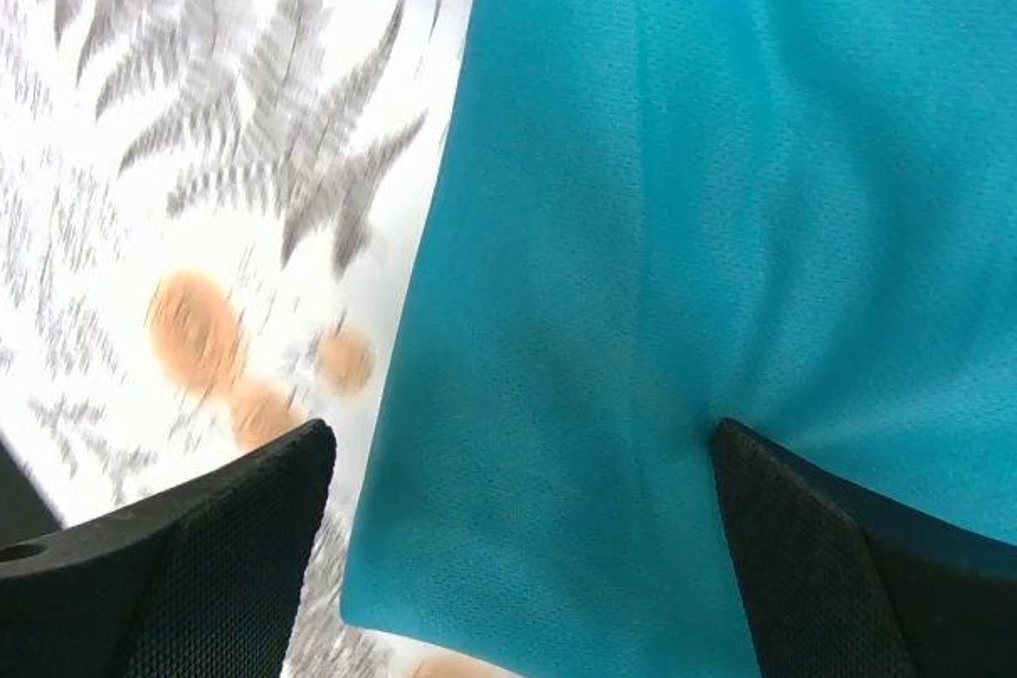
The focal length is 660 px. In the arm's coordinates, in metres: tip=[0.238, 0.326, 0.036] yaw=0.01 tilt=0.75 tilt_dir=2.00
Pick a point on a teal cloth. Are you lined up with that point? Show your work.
Teal cloth: at (752, 184)
Spot straight below the gripper: (529, 428)
Error right in the picture ≈ 0.046 m
Error up in the picture ≈ 0.055 m
Picture right, in the arm's axes = (cos(yaw), sin(yaw)) = (cos(0.01), sin(0.01)) = (1.000, 0.010)
Picture up, in the arm's axes = (-sin(yaw), cos(yaw)) = (-0.010, 1.000)
Move = error right × picture right + error up × picture up = 0.046 × (1.000, 0.010) + 0.055 × (-0.010, 1.000) = (0.045, 0.055) m
Target = tip + move = (0.238, 0.326) + (0.045, 0.055) = (0.283, 0.381) m
Length of the move = √(0.045² + 0.055²) = 0.071 m
Lined up (within 0.02 m)? 0.071 ≥ 0.02, so no
